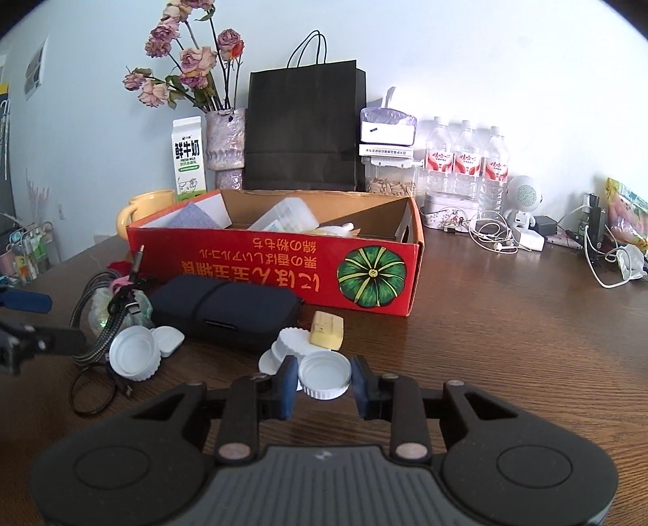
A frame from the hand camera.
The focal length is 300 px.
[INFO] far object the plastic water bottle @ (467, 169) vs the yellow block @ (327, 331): The plastic water bottle.
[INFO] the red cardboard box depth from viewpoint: 252 mm.
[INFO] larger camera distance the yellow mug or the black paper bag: The black paper bag.
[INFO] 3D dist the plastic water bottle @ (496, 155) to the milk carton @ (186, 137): 684 mm.
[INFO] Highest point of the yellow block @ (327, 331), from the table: 30 mm.
